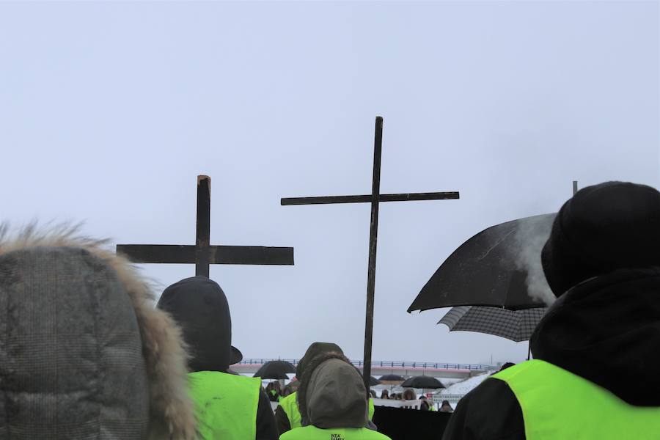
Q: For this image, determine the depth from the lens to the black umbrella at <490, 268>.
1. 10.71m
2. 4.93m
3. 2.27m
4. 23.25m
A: 2
